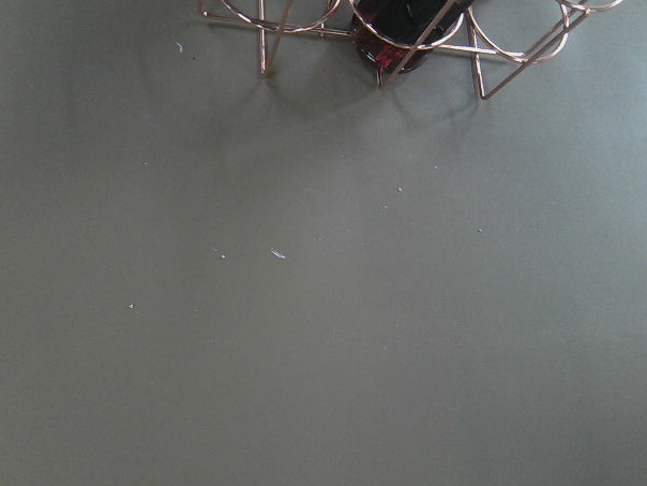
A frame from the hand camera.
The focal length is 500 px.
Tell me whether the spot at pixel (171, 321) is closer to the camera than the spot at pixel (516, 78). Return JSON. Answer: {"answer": true}
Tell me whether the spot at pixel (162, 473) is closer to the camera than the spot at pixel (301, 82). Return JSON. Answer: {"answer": true}
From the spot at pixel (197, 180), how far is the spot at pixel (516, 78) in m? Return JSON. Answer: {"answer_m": 0.282}
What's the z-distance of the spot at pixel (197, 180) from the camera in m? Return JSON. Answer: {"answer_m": 0.330}
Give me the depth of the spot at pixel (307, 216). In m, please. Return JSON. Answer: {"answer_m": 0.346}
